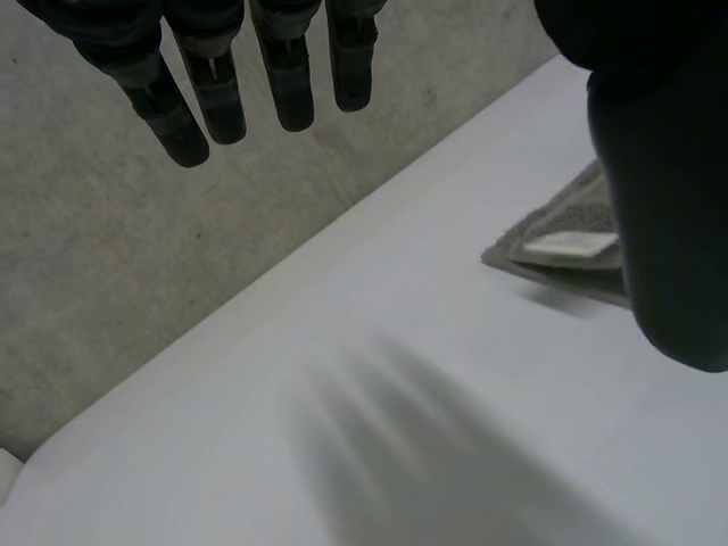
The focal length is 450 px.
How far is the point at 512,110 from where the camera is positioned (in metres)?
0.672

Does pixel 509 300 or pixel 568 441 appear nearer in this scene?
pixel 568 441

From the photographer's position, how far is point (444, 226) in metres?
0.459

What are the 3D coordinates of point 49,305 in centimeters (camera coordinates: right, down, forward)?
(-40.0, 3.6, 56.1)

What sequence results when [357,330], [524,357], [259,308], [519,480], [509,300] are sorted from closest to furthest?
[519,480]
[524,357]
[509,300]
[357,330]
[259,308]

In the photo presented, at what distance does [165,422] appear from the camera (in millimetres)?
424

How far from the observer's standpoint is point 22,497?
475 millimetres

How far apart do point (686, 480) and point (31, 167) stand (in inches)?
26.09

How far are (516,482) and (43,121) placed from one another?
61.7 centimetres

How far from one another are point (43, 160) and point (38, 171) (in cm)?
1.4

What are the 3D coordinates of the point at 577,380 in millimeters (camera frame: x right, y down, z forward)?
(106, 52, 223)

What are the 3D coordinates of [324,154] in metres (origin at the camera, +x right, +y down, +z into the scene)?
(-0.060, -0.183, 0.667)

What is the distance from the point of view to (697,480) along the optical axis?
163mm

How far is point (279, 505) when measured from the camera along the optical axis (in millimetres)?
256

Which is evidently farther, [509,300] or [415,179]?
[415,179]

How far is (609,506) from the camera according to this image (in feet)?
0.555

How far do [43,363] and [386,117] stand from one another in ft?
1.928

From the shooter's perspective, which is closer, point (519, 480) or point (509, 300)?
point (519, 480)

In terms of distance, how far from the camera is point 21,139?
516 mm

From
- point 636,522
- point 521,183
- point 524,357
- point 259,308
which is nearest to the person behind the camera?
point 636,522

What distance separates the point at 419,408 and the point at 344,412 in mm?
58

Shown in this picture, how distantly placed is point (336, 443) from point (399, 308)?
5.13 inches

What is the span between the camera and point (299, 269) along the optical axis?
0.587 meters
